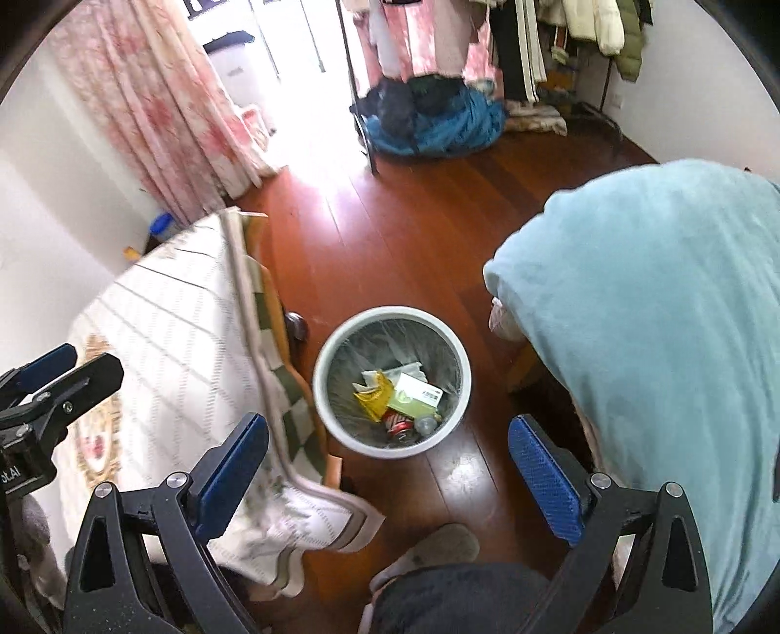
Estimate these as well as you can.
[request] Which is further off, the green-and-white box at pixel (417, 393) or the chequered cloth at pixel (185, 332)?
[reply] the green-and-white box
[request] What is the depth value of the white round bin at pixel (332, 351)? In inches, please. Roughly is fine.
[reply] approximately 20 in
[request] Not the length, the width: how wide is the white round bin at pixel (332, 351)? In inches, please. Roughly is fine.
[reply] approximately 10 in
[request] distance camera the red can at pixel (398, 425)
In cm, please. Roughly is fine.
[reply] approximately 58 cm
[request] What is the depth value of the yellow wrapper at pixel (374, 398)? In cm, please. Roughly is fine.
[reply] approximately 60 cm
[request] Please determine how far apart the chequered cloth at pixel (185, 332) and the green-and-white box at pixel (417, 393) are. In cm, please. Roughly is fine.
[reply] approximately 41 cm
